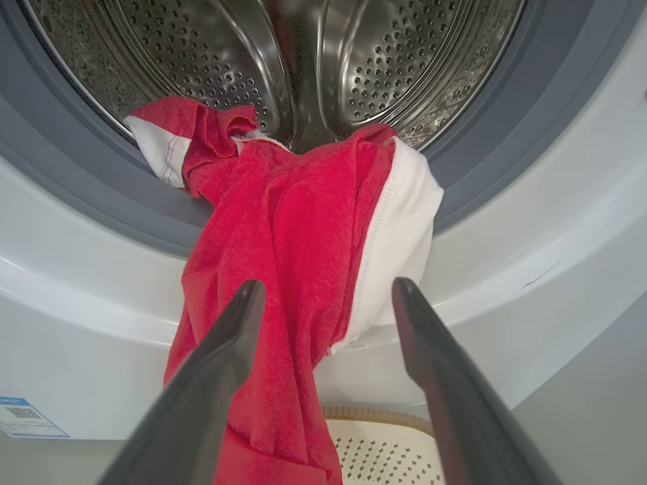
Input: So how far away from us is point [133, 237] in this picture (centimeters)?
Output: 21.7
Input: Work out how far point [426, 329] is from the camera's viewpoint. Report lengths in centimeters.
Output: 7.9
Input: Of point [83, 337] and point [627, 120], which lies nearer to the camera?
Output: point [627, 120]
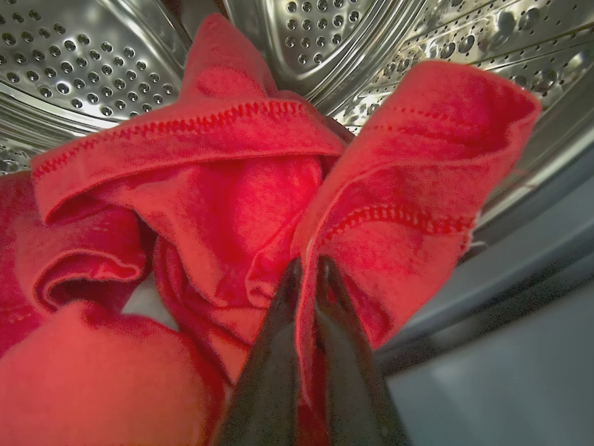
Input: So how far away from us is point [117, 104] in this picture (centimeters)?
Output: 31.3
Input: Work out how far point [250, 18] is from the camera's viewpoint. Report lengths in centimeters.
Output: 27.8
